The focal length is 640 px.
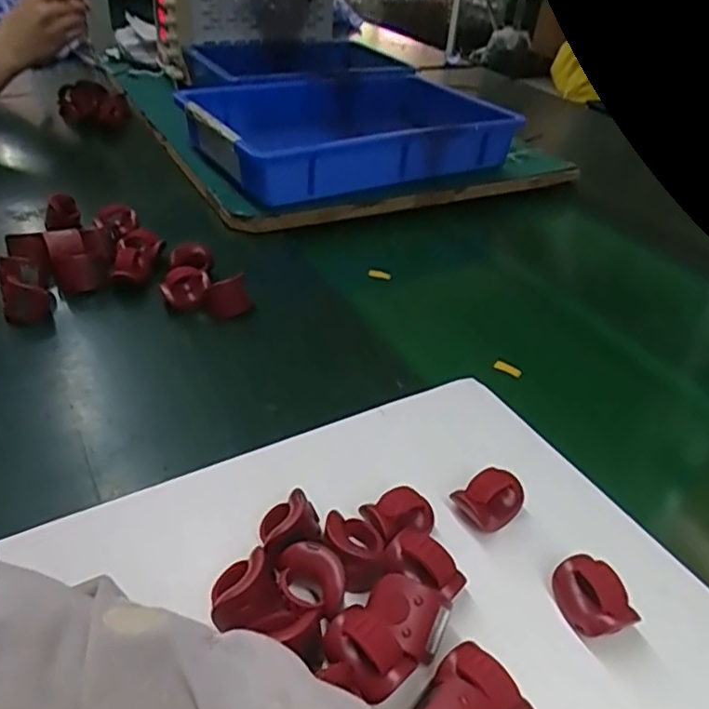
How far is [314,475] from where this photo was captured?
0.442 meters

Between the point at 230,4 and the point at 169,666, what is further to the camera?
the point at 230,4

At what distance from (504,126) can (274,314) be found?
40.9 centimetres

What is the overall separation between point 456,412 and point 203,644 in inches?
10.72

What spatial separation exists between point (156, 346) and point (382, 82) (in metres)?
0.613

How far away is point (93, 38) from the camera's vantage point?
98.5 cm

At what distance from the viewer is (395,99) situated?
955 mm

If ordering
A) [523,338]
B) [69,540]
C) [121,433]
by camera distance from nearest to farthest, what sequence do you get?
[69,540]
[121,433]
[523,338]

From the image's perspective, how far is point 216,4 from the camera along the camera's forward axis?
91.2 centimetres

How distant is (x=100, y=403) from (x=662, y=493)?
1.386 meters

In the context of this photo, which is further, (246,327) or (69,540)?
(246,327)

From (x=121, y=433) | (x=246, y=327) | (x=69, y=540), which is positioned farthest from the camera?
(x=246, y=327)

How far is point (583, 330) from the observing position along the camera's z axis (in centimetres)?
129.1

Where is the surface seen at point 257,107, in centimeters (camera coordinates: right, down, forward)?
(-12.7, -32.3, 83.1)

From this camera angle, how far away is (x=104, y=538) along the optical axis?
0.381 m

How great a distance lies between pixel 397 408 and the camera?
0.454m

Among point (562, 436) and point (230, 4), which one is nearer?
point (230, 4)

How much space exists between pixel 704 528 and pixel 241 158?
4.349 ft

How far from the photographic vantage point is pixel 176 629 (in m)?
0.236

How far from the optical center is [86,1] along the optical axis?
0.897 metres

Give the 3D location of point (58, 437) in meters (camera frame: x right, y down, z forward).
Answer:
(-0.199, 0.056, 0.427)

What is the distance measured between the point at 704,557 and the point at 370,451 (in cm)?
128.6

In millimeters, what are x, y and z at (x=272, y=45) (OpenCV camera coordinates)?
(-138, -520, 1066)
